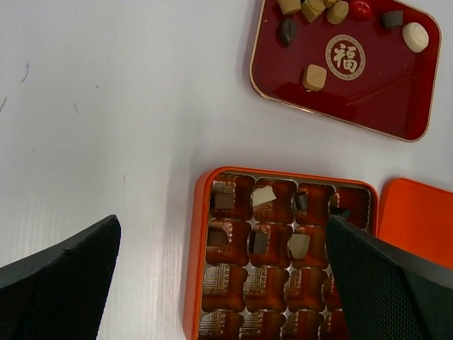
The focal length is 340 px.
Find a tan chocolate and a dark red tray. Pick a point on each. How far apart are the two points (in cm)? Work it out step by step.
Tan chocolate: pixel (289, 3), depth ~ 37.4 cm
Dark red tray: pixel (386, 100), depth ~ 41.7 cm
Offset across the image ~ 16.1 cm
Depth offset = 41.7 - 37.4 = 4.3 cm
Total distance = sqrt(offset across the image**2 + depth offset**2) = sqrt(16.1**2 + 4.3**2) = 16.7 cm
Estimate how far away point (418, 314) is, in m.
0.078
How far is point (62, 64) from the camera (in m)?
0.319
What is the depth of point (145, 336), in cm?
33.3
